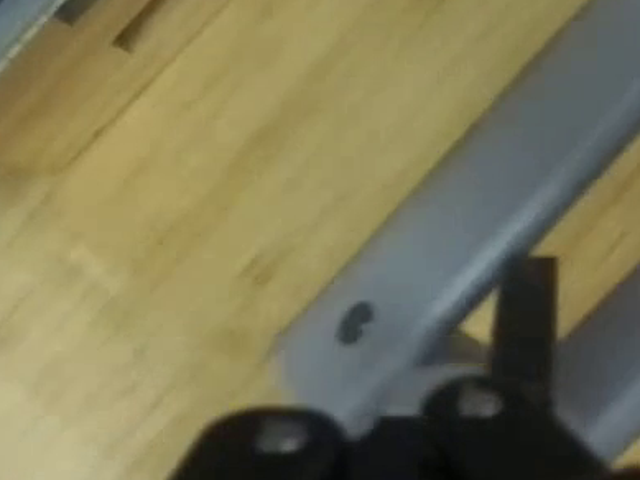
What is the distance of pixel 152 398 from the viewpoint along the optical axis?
361 millimetres

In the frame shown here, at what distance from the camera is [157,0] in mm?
383

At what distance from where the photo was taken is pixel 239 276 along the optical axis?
0.355 m

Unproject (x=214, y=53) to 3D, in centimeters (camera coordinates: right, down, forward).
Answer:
(-3.0, -5.6, 37.1)

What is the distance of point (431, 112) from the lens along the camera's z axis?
0.336 m

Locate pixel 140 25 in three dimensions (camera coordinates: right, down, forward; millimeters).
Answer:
(-53, -65, 385)

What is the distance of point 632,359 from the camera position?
0.581 feet

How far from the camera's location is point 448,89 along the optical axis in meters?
0.335

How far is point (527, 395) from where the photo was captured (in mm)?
122

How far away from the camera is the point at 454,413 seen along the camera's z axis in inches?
4.70

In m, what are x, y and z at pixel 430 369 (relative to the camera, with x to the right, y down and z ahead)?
(0.015, 0.017, 0.164)

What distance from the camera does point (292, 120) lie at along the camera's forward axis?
0.356m
